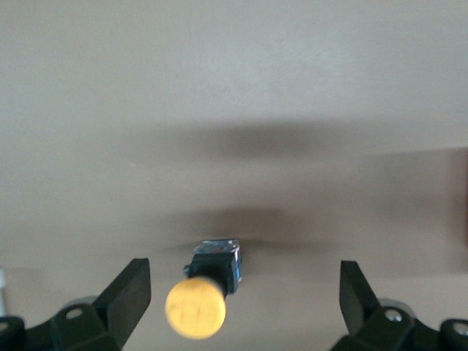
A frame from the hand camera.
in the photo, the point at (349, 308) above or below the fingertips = Below
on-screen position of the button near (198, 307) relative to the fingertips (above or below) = Below
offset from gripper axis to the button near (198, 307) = Left 3.4 centimetres and down 4.3 centimetres
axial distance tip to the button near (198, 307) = 3.5 centimetres
